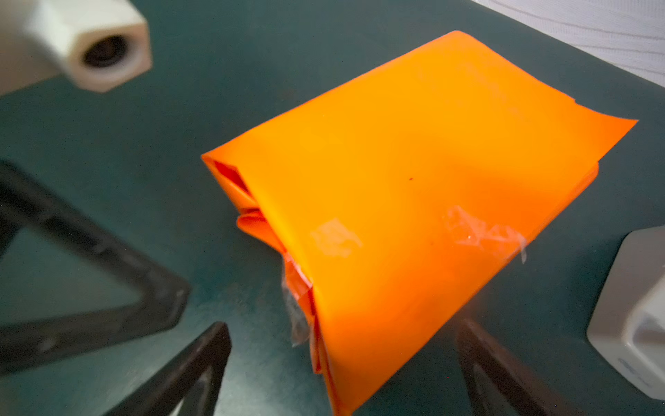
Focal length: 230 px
The spot at pixel [165, 301] is how far from the camera? I need it in cm.
8.6cm.

quick q: the wrapping paper near [414, 202] farther from cam than the spot at pixel [566, 18]?
No.

Depth of the spot at pixel [535, 188] from the viewer? I need it in cm.
14.2cm.

Find the distance between the spot at pixel [498, 224] and the camera. I need it in cm.
13.2cm.

Tell me the distance between the camera and the spot at pixel [64, 155]. I need it in cm.
21.9cm.

From the camera, how far is the spot at pixel [414, 15]? I need it in cm.
33.7cm.

Report the depth value at the spot at pixel [270, 188]. I need it in cm.
12.9cm.

Between the spot at pixel [64, 155] and the wrapping paper near [414, 202], how far is it? I need it in cm.
31.6cm.

